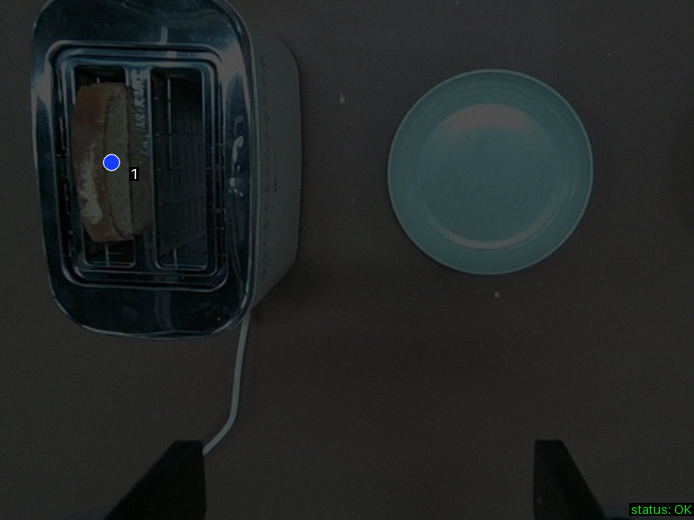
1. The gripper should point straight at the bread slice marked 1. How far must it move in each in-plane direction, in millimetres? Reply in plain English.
177 millimetres left and 94 millimetres up in the gripper's own frame.
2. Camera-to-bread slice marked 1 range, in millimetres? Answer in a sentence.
I'd say 352 millimetres.
